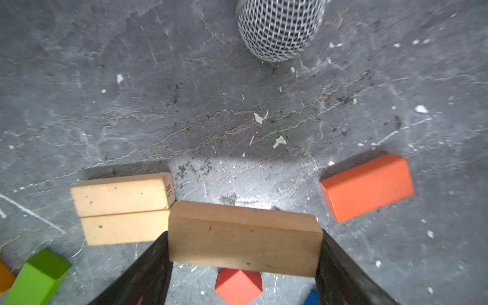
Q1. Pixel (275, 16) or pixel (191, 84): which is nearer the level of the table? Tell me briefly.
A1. It's pixel (191, 84).

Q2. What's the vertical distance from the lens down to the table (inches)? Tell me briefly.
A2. The camera is at 5.4 in.

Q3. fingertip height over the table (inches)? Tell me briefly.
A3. I'd estimate 2.1 in.

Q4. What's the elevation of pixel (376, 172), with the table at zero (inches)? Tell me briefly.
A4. Its height is 0.6 in.

